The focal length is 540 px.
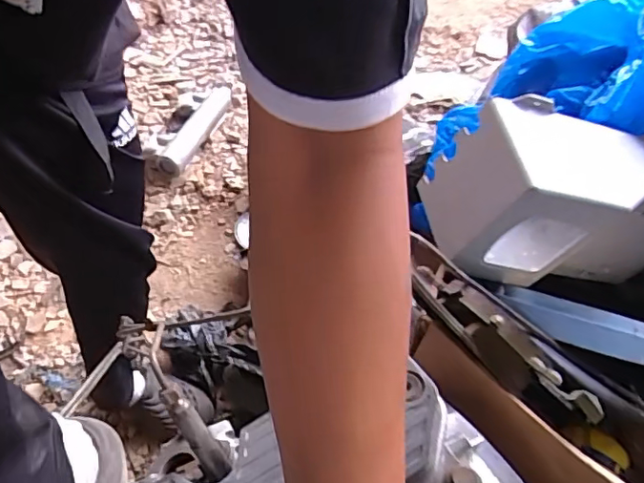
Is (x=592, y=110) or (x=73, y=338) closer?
(x=73, y=338)

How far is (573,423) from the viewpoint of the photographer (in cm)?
85.1

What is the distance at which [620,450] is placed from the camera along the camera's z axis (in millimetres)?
883

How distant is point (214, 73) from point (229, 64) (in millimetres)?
82

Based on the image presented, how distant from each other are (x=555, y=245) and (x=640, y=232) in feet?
0.377

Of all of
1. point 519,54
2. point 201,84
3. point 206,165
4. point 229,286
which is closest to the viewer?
point 519,54

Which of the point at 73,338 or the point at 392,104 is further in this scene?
the point at 73,338

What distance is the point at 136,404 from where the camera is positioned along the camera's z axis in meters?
1.025

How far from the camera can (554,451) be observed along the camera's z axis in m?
0.747

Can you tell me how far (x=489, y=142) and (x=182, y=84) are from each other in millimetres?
1250

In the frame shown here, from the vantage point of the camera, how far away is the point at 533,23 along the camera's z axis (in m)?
1.148

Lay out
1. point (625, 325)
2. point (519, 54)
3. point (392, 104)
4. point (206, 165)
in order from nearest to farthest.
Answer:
point (392, 104) < point (625, 325) < point (519, 54) < point (206, 165)

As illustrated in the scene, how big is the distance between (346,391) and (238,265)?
1091 millimetres

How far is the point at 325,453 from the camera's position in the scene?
0.258 m

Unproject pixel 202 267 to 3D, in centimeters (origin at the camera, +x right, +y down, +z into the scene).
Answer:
(-30.7, 6.7, 135.3)

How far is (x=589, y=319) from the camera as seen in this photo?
84.6cm

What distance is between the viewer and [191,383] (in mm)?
1112

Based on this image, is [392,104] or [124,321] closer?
[392,104]

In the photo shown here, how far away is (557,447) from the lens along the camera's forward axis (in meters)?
0.741

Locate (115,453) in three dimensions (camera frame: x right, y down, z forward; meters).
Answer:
(-0.161, 0.166, 0.401)

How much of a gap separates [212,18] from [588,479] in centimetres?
190.1

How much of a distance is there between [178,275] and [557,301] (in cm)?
84.0

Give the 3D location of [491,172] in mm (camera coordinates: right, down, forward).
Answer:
(229, -95, 800)
